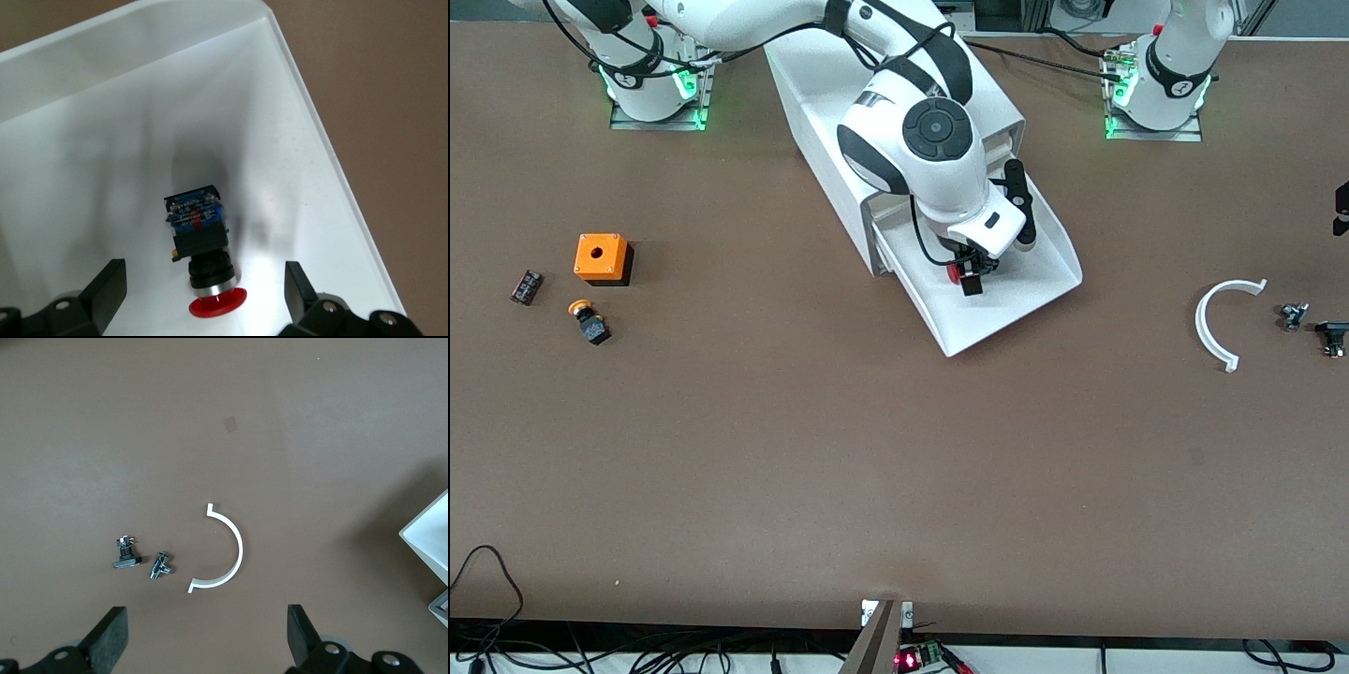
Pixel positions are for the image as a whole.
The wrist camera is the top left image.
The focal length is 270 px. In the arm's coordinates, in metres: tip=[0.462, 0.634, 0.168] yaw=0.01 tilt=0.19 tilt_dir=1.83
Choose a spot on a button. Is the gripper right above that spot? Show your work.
Button: pixel (204, 252)
Where the gripper would land: (208, 266)
Offset right in the picture ≈ -0.002 m
Offset up in the picture ≈ 0.008 m
Picture right, in the arm's axes = (cos(yaw), sin(yaw)) = (cos(0.01), sin(0.01)) = (1.000, 0.010)
Picture up, in the arm's axes = (-sin(yaw), cos(yaw)) = (-0.010, 1.000)
Move = offset right · picture right + offset up · picture up = -0.002 · (1.000, 0.010) + 0.008 · (-0.010, 1.000) = (-0.002, 0.008) m
Target = tip + move = (0.462, 0.634) + (-0.002, 0.008) = (0.460, 0.642) m
Distance to move = √((-0.002)² + 0.008²) = 0.008 m
Lined up (within 0.02 m)? 0.008 < 0.02, so yes
